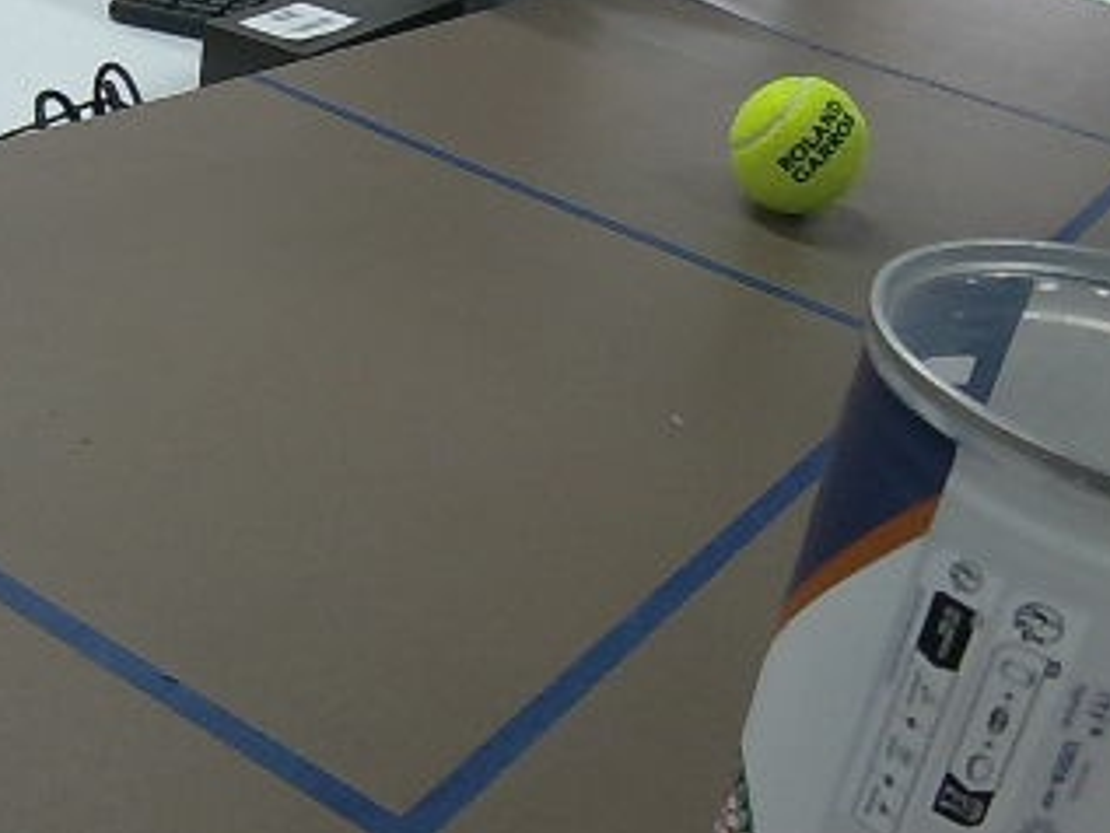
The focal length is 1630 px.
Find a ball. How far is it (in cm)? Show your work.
Pixel: (800, 127)
Opposite edges: (730, 145), (866, 145)
Apparent size = 866 - 730 = 136 px
True size ~ 6.6 cm
Distance = focal length * true size / apparent size = 1630 * 6.6 / 136 = 79.1 cm
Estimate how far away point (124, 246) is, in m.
0.681
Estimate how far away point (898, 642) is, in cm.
21.3
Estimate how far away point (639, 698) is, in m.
0.472
